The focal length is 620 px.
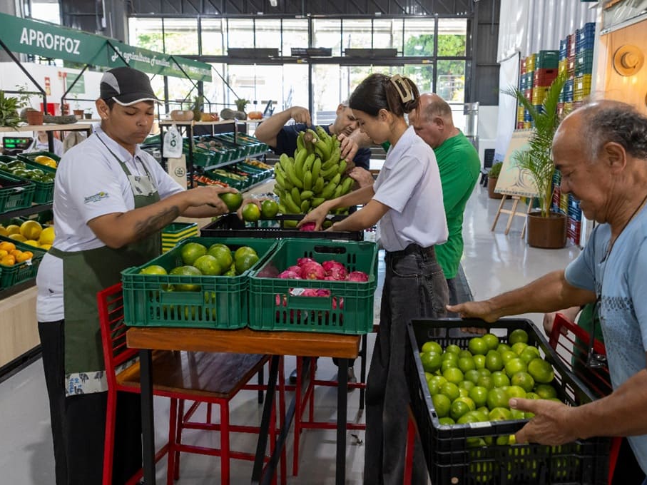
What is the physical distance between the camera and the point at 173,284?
84.3 inches

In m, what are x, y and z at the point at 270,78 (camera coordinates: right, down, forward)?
(-1.76, -5.50, 20.94)

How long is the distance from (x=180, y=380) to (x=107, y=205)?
2.54 feet

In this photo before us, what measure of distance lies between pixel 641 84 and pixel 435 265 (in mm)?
7344

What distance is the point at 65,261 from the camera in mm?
2472

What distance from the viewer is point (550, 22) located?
11428 mm

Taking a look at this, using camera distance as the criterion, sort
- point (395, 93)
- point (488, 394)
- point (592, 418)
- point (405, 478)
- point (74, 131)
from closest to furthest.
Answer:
point (592, 418)
point (488, 394)
point (405, 478)
point (395, 93)
point (74, 131)

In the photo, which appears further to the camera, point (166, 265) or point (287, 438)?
point (287, 438)

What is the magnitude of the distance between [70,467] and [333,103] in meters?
19.1

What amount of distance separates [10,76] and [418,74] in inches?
476

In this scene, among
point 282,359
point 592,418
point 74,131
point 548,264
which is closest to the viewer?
point 592,418

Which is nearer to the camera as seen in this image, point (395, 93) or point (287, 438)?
point (395, 93)

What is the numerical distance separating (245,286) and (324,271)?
353 mm

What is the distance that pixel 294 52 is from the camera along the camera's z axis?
20.1 meters

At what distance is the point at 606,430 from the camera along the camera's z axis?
1.34 meters

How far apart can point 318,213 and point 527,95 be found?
1061 cm

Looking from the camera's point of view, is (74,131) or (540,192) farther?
(540,192)

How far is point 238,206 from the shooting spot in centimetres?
310

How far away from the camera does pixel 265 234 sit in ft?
9.56

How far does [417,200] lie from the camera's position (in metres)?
2.67

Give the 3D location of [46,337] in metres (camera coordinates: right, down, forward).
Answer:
(-1.11, 0.38, 2.57)

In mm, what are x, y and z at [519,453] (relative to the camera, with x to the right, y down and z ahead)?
(482, 518, 1494)

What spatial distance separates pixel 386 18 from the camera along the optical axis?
20126 millimetres
